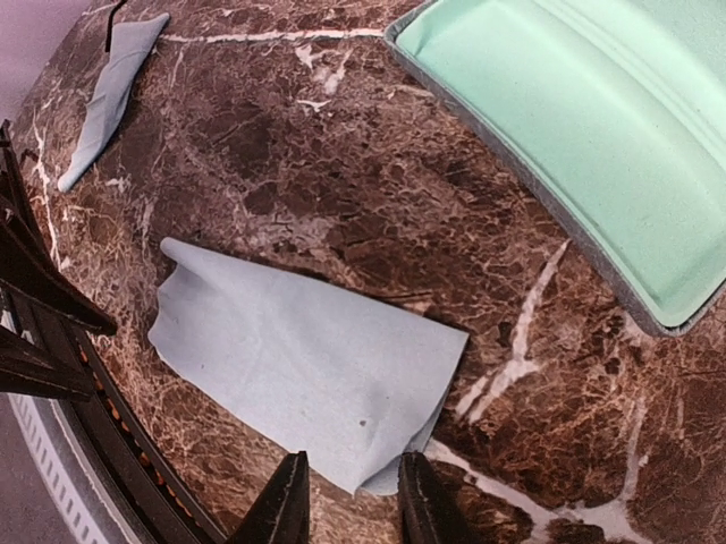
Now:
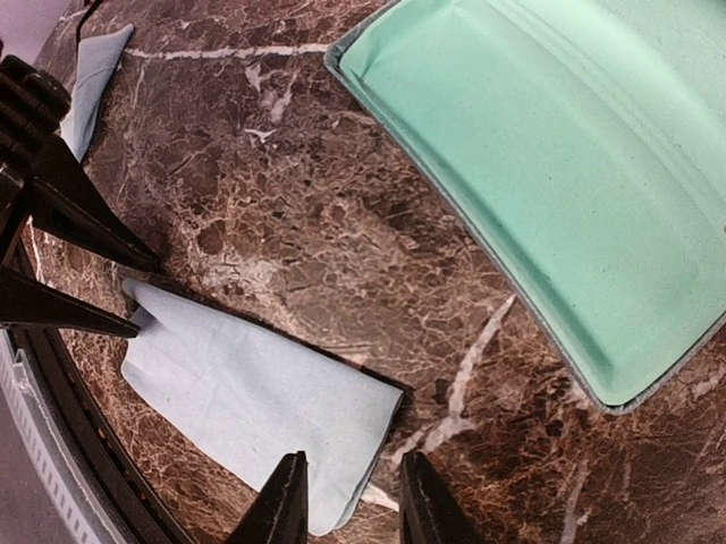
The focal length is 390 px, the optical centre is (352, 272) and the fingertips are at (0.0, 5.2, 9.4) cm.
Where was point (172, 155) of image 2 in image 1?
[217, 126]
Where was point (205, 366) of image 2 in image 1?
[252, 324]
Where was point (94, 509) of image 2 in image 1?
[101, 498]
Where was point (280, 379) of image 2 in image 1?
[338, 331]
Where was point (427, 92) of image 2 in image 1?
[477, 69]
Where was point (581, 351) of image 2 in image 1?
[635, 282]
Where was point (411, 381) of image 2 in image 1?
[475, 325]
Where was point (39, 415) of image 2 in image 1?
[43, 401]
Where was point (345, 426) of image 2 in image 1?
[408, 376]
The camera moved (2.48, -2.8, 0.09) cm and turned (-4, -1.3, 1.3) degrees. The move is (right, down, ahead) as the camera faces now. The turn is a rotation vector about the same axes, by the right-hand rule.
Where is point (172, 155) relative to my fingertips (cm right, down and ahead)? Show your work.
Match in image 1: (217, 126)
Lens distortion: noticeable, but triangulation still works here
Without the rotation = (217, 126) rotated by (4, 1.3, -1.3) degrees = (219, 98)
Parallax in y = 98 − 155 = -57 px
Pixels from centre = 98 − 272 = -174 px
Depth = (focal length × move down − pixels from centre × move ahead) ÷ parallax = (390 × (-2.8) − (-174) × 0.09) ÷ (-57) = (-1092 − (-15.66)) ÷ (-57) = -1076.34 ÷ (-57) = 18.9 cm
Right of the camera ≈ -9.7 cm
Down from the camera ≈ -6.3 cm
Offset = (right, down, depth) − fingertips = (-9.7, -6.3, 18.9) − (0.0, 5.2, 9.4) = (-9.7, -11.5, 9.5) cm
Between the fingers? no
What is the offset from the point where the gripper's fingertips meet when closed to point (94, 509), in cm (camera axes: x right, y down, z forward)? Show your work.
Match in image 1: (101, 498)
Lens distortion: too large to triangulate
Depth by eye ≈ 17.6 cm
Right of the camera ≈ -16.2 cm
Down from the camera ≈ 14.9 cm
Offset = (right, down, depth) − fingertips = (-16.2, 14.9, 17.6) − (0.0, 5.2, 9.4) = (-16.2, 9.7, 8.2) cm
Between the fingers? no
